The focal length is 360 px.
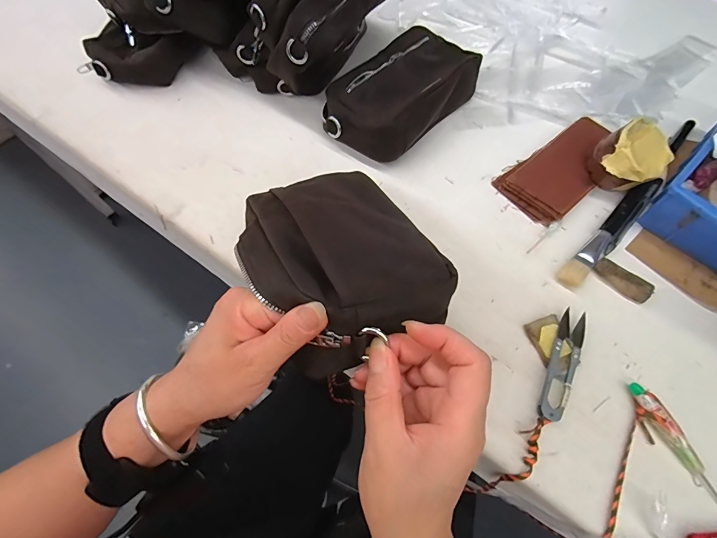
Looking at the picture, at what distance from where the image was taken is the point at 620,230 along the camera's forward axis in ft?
1.248

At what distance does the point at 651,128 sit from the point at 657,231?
106mm

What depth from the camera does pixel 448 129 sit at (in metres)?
0.460

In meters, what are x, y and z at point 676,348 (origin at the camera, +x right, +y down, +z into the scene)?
(0.286, 0.072, 0.328)

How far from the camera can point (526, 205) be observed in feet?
1.307

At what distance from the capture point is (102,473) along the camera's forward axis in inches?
9.52

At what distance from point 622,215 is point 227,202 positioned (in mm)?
428

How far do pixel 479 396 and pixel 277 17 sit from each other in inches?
16.04

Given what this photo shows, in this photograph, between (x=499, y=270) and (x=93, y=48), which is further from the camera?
(x=93, y=48)

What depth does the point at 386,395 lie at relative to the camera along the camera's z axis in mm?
205

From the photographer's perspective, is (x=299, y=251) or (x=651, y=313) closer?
(x=299, y=251)

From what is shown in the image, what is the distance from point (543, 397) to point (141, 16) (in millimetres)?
632

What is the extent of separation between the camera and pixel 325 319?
21.0 centimetres

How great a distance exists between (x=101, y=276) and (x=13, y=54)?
4.326 ft

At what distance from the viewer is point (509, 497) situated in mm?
330

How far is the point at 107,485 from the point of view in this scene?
0.798ft

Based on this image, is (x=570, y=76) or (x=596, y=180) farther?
(x=570, y=76)

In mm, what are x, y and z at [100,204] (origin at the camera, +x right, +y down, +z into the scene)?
(-904, -224, 1273)

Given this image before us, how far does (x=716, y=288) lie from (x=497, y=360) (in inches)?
9.19

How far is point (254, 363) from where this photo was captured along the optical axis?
0.218m

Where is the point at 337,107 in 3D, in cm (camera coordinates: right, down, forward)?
(-2.4, -18.3, 41.3)

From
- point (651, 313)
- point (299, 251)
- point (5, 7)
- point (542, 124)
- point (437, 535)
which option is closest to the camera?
point (437, 535)

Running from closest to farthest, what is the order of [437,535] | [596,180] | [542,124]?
[437,535], [596,180], [542,124]
